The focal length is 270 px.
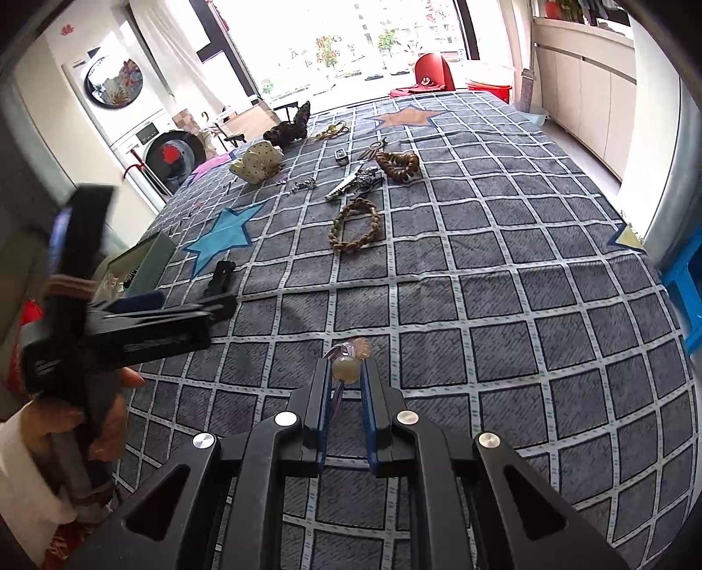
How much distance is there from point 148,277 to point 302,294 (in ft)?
0.805

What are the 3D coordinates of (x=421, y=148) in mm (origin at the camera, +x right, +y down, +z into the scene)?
(95, -184, 283)

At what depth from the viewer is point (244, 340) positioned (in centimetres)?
19.5

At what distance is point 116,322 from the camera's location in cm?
10.5

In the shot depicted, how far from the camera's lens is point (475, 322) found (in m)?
0.148

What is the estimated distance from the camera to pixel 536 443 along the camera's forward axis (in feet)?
0.317

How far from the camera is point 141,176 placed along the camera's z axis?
1148 mm

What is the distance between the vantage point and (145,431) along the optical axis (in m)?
0.174

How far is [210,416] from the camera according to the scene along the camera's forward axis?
165 mm

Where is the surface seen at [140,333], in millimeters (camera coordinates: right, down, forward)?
(-106, 18, 111)

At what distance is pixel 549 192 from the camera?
0.607 feet

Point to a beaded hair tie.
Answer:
(347, 366)

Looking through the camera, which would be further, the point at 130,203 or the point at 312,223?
the point at 130,203

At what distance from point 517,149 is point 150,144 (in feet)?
6.432

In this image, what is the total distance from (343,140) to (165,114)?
196.5 centimetres

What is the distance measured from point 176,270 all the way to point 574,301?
0.407 meters

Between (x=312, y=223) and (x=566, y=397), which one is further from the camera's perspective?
(x=312, y=223)

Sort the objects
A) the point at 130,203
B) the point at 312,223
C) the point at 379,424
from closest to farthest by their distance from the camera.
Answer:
the point at 379,424 < the point at 312,223 < the point at 130,203
